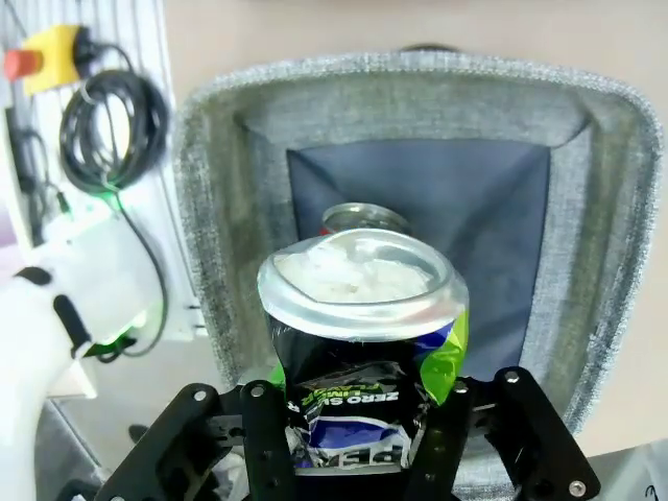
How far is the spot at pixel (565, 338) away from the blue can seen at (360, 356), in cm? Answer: Approx. 20.9 centimeters
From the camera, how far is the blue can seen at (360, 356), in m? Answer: Approx. 0.107 meters
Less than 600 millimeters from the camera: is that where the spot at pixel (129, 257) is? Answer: Yes
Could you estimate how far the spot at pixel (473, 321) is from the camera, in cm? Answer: Approx. 25.8 centimeters
